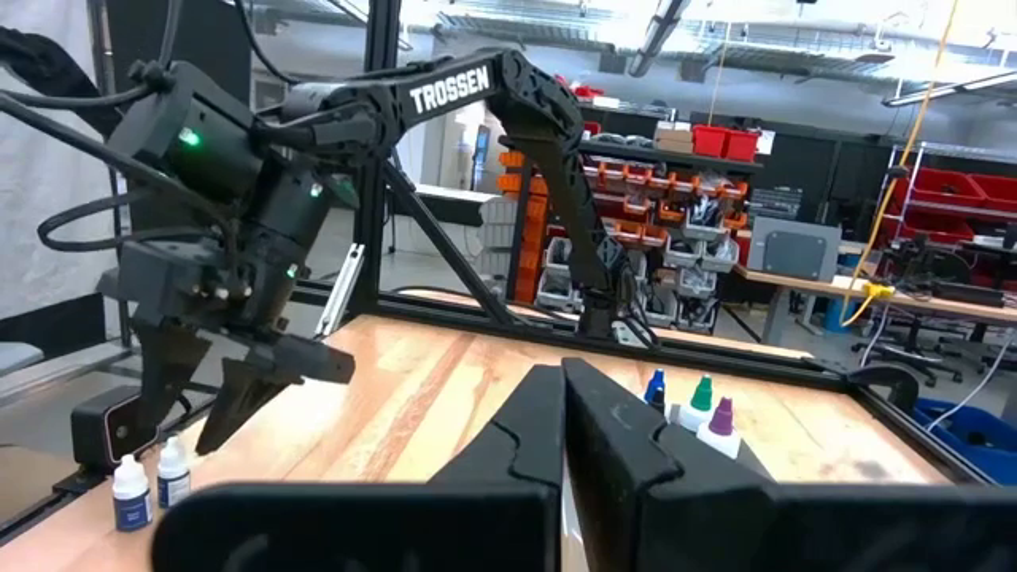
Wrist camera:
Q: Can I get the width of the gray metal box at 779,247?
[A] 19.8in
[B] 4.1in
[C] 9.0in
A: [C] 9.0in
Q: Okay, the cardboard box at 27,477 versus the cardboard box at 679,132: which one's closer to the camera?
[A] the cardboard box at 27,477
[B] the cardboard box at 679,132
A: [A] the cardboard box at 27,477
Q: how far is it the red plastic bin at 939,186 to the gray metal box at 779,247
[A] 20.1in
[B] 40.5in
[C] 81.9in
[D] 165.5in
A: [C] 81.9in
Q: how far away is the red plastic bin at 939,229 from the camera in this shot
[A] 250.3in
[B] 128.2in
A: [B] 128.2in
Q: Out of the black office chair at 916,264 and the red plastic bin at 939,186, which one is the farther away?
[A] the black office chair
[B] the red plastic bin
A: [B] the red plastic bin
